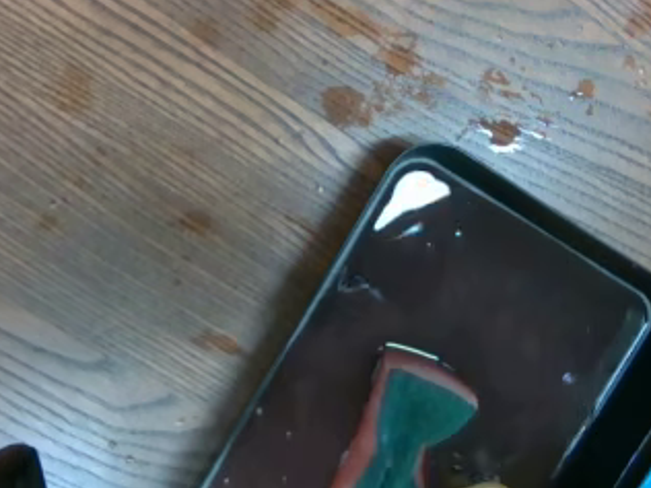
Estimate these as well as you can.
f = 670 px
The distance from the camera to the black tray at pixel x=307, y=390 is 353 mm.
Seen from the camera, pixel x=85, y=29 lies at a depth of 329 mm.
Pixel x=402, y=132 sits 344 mm from the camera.
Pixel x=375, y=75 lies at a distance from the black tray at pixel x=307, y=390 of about 167 mm.
